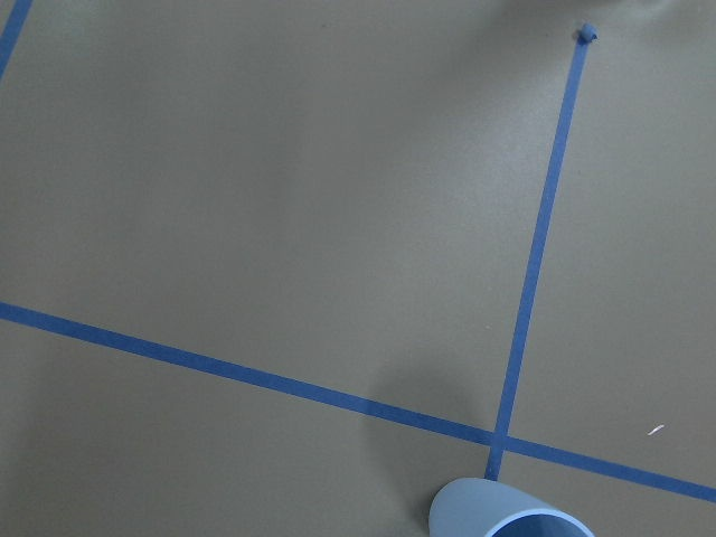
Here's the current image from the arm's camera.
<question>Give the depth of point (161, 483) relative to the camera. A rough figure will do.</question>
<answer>0.33 m</answer>
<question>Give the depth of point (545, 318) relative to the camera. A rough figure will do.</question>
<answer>0.38 m</answer>
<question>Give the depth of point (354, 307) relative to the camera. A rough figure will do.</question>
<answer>0.36 m</answer>
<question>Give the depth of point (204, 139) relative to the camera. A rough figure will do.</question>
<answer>0.36 m</answer>
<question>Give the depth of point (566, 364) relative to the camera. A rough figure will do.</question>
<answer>0.38 m</answer>
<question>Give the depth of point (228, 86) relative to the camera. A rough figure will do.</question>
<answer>0.37 m</answer>
